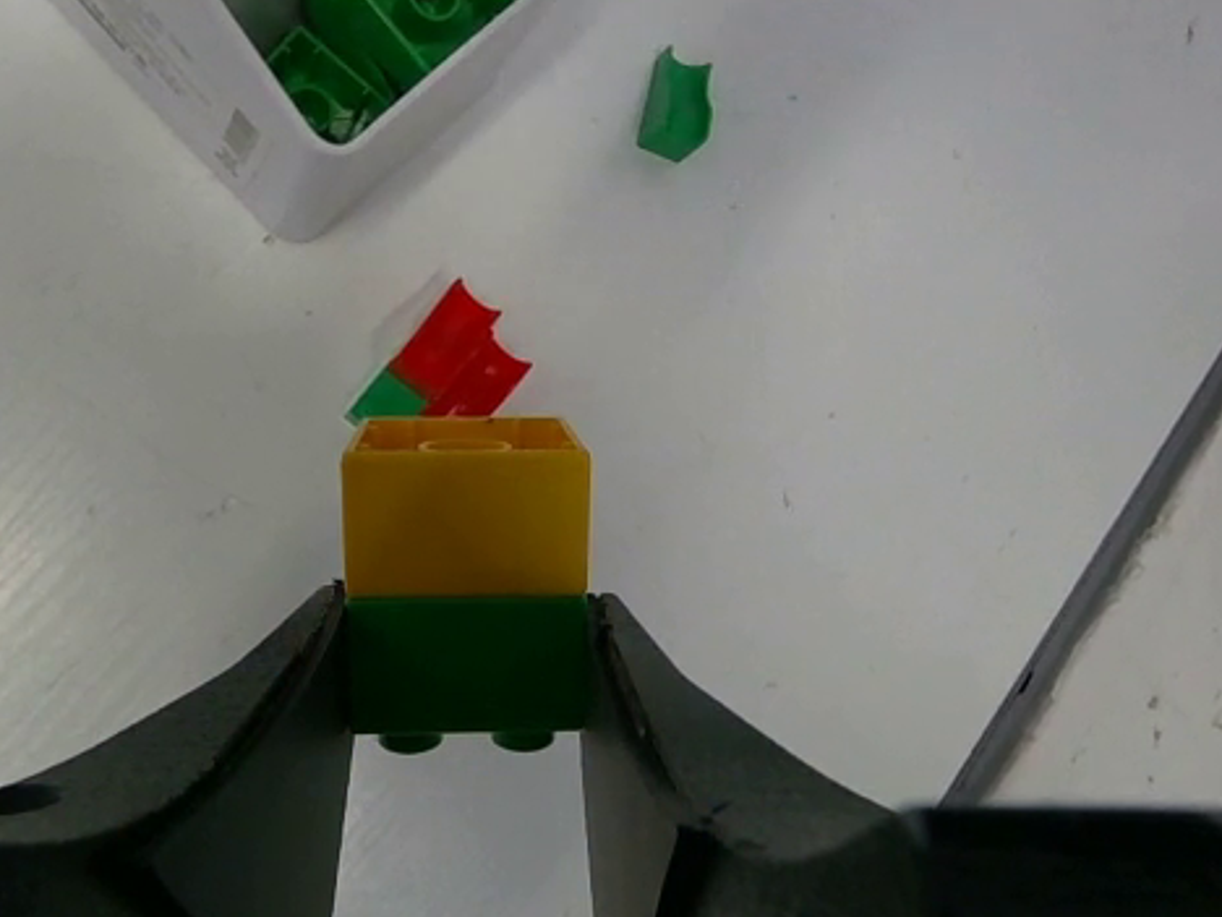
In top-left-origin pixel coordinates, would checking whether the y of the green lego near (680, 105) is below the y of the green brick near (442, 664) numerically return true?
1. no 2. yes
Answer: 2.
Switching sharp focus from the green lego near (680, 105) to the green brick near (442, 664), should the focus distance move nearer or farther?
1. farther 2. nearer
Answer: 2.
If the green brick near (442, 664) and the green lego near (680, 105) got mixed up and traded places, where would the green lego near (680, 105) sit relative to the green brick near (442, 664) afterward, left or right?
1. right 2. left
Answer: 2.
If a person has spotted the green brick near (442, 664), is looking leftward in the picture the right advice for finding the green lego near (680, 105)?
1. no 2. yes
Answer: 1.
